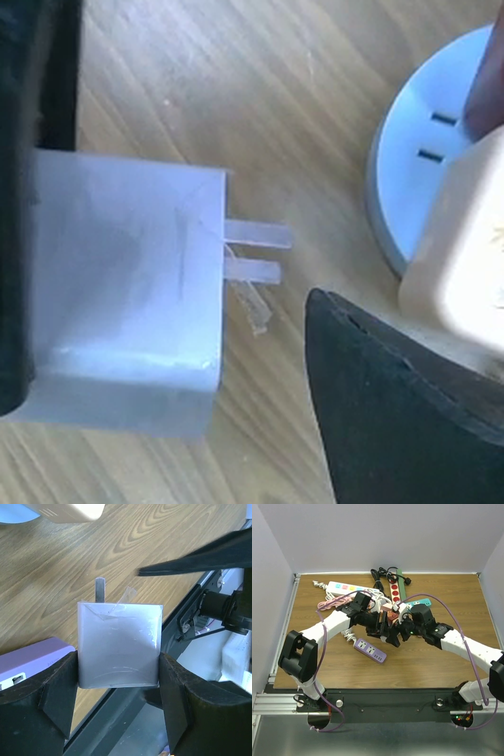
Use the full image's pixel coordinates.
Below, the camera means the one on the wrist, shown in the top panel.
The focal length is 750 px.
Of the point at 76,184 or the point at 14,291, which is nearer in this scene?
the point at 14,291

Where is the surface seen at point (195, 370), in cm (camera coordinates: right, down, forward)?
(-1.0, 2.1, 13.7)

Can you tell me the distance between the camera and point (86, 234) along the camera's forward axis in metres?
0.147

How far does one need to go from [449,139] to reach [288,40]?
74mm

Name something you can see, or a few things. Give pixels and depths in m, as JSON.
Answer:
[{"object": "round white socket hub", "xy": [410, 164], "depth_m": 0.249}, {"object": "plug", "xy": [131, 286], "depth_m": 0.142}]

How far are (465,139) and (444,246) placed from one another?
0.208ft

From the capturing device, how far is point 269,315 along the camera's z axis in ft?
0.911

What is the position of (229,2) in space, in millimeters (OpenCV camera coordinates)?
(-9, -96, 286)

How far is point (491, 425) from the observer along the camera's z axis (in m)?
0.089

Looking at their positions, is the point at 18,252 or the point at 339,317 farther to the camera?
the point at 339,317

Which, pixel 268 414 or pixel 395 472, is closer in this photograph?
pixel 395 472

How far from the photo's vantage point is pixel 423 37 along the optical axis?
28.2 centimetres

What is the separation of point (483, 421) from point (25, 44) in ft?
0.212

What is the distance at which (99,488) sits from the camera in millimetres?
276

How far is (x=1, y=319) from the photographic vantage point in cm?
11.1

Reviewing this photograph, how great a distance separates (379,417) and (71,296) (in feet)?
0.198

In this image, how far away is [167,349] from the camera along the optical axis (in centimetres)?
13.7

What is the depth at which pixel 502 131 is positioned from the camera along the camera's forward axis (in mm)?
193
